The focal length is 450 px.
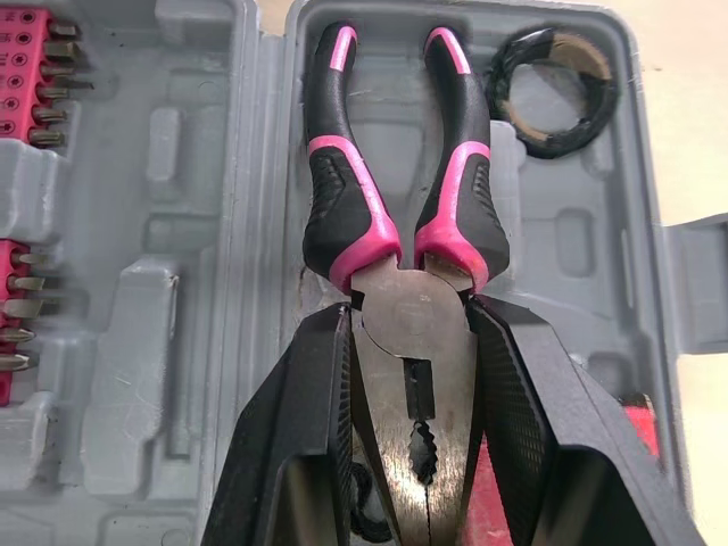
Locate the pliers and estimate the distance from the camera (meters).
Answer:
(393, 239), 0.096 meters

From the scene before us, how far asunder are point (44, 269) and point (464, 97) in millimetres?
137

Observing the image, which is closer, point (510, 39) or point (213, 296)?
point (213, 296)

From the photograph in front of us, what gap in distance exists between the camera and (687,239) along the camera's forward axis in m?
0.137

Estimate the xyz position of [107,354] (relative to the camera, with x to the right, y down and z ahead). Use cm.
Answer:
(-7.3, 2.3, 12.6)

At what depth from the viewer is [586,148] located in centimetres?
15.7

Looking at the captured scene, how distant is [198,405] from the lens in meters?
0.130

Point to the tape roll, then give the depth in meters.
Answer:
(503, 92), 0.154 meters

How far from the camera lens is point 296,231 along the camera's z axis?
0.452 ft

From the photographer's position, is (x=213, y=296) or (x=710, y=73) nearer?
(x=213, y=296)

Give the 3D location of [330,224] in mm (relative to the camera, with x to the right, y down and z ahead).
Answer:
(-7, -11, 99)

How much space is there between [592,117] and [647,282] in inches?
2.35

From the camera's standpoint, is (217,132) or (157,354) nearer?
(157,354)

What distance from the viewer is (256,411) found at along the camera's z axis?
0.214 feet

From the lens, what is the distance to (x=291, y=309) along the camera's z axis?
134mm

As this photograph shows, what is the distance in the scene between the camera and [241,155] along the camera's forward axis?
0.135 meters

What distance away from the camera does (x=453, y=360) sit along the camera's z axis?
8.5cm

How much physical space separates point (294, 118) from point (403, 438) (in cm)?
10.6

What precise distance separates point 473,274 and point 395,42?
108mm
